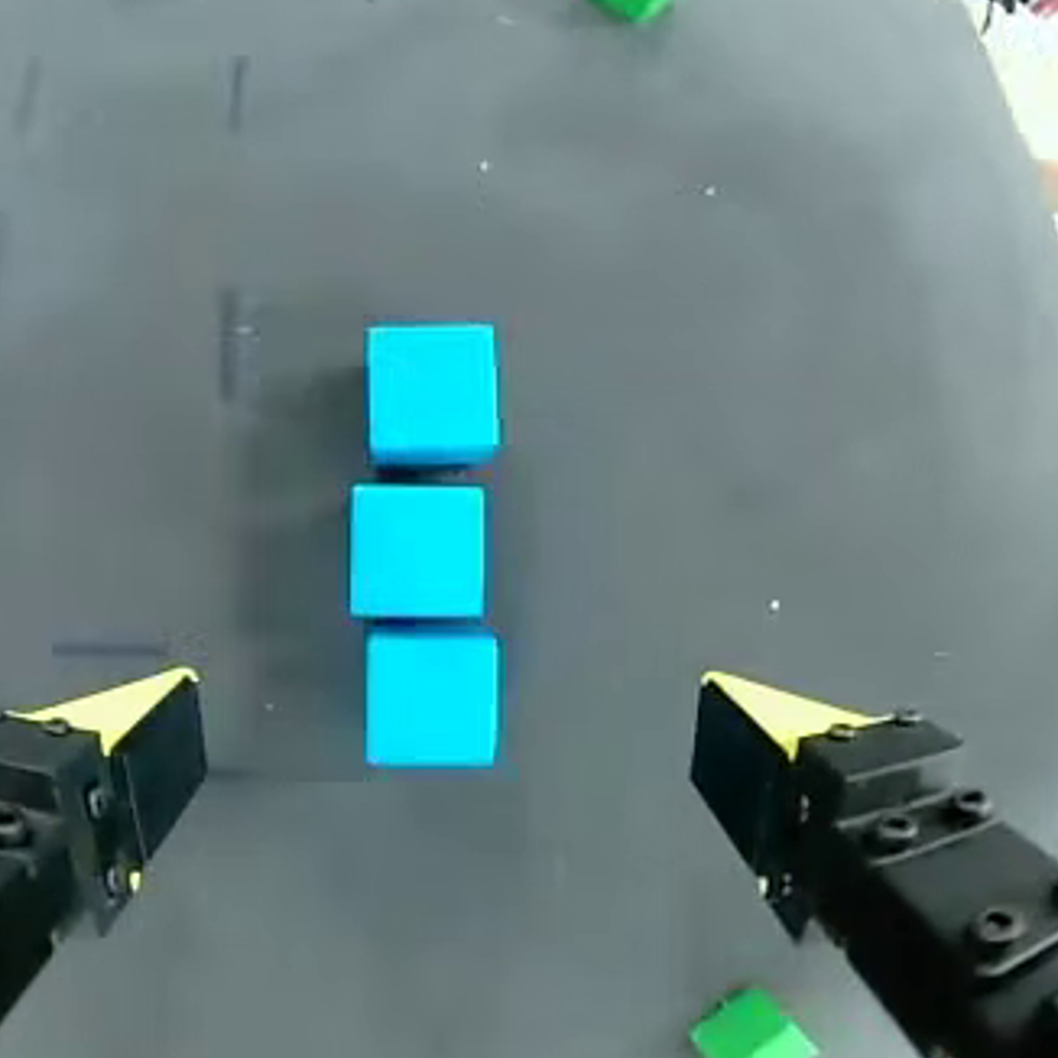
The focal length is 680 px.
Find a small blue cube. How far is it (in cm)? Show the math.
Pixel: (433, 679)
Edge pixels: (368, 697), (498, 697)
Size in the image = 498 - 368 = 130 px
Physical size ≈ 3.0 cm
Distance from the camera = focal length · physical size / size in the image = 680 · 3.0 / 130 = 15.7 cm
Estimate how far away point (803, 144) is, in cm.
21.8
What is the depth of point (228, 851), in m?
0.16
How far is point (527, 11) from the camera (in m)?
0.22
